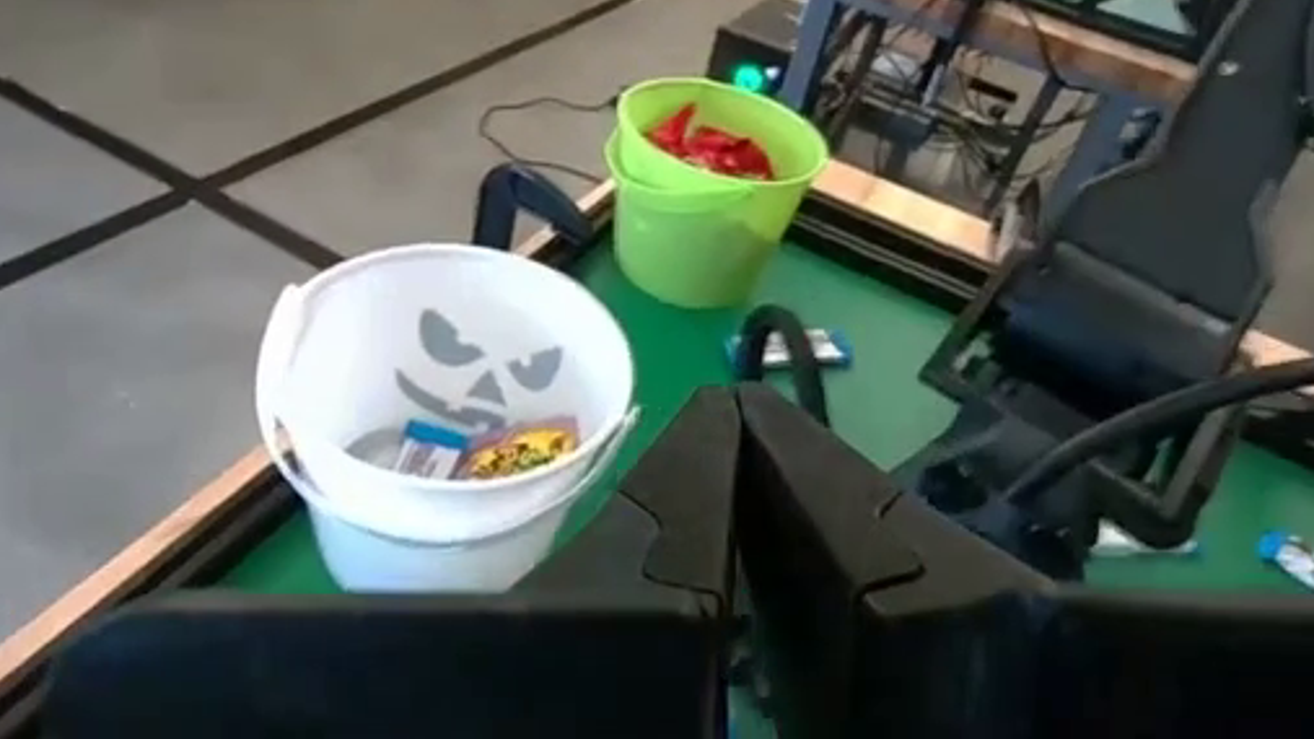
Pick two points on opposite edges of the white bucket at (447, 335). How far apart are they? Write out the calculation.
Physical span ≈ 14.0 cm
Edge pixels: (260, 417), (633, 417)
Apparent span = 633 − 260 = 373 px
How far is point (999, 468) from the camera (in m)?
0.237
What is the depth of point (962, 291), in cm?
65.6
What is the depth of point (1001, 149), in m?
2.693
